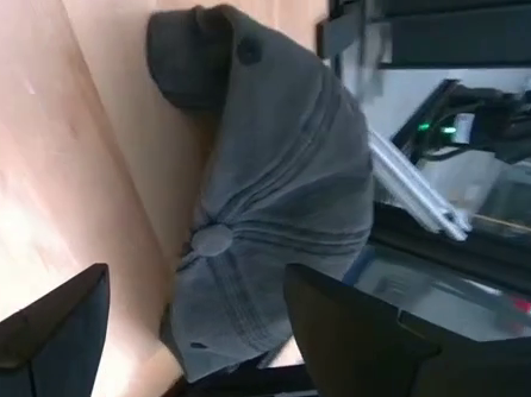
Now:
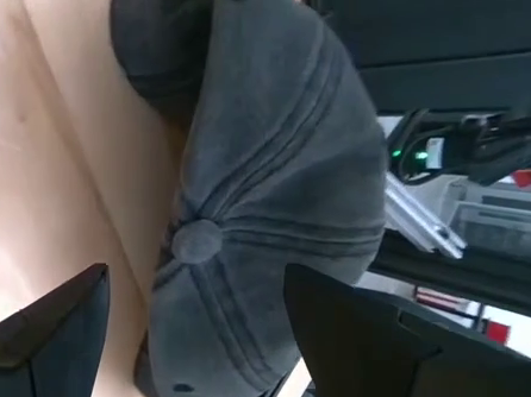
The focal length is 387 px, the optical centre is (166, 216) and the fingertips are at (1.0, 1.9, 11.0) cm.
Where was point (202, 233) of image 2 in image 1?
[217, 234]
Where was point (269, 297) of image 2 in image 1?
[271, 282]
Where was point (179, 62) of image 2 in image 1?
[204, 87]
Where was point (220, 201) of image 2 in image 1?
[233, 210]
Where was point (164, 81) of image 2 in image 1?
[193, 99]
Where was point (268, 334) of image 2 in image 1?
[268, 309]
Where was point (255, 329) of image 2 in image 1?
[258, 305]
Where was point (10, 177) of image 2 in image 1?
[66, 180]
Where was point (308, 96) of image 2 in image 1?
[304, 137]
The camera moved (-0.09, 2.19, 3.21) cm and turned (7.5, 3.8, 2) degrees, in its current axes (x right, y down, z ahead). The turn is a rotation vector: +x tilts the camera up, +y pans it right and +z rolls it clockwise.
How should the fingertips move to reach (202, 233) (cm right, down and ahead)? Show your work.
Same point in image 1: (217, 234)
Lens distortion: small
With the camera's turn undone = (217, 234) rotated by (-7.5, -3.8, -2) degrees = (193, 284)
Disparity in y = 284 - 233 = 51 px
Pixels from centre = 284 - 216 = 68 px
Depth = (focal length * move down - pixels from centre * move ahead) / disparity = (387 * 2.19 - 68 * 3.21) / 51 = (847.53 - 218.28) / 51 = 629.25 / 51 = 12.3 cm
Right of the camera = (x - centre x) * depth / focal length = (202 - 166) * 12.3 / 387 = 1.1 cm
Down from the camera = (y - centre y) * depth / focal length = (233 - 216) * 12.3 / 387 = 0.5 cm
Offset = (right, down, depth) - fingertips = (1.1, 0.5, 12.3) - (1.0, 1.9, 11.0) = (0.1, -1.4, 1.3) cm
Between the fingers? no
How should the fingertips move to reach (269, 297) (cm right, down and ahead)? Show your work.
Same point in image 1: (271, 282)
Lens distortion: small
With the camera's turn undone = (271, 282) rotated by (-7.5, -3.8, -2) degrees = (250, 331)
Disparity in y = 331 - 297 = 34 px
Pixels from centre = 331 - 216 = 115 px
Depth = (focal length * move down - pixels from centre * move ahead) / disparity = (387 * 2.19 - 115 * 3.21) / 34 = (847.53 - 369.15) / 34 = 478.38 / 34 = 14.1 cm
Right of the camera = (x - centre x) * depth / focal length = (269 - 166) * 14.1 / 387 = 3.8 cm
Down from the camera = (y - centre y) * depth / focal length = (297 - 216) * 14.1 / 387 = 3.0 cm
Offset = (right, down, depth) - fingertips = (3.8, 3.0, 14.1) - (1.0, 1.9, 11.0) = (2.8, 1.1, 3.1) cm
Between the fingers? no
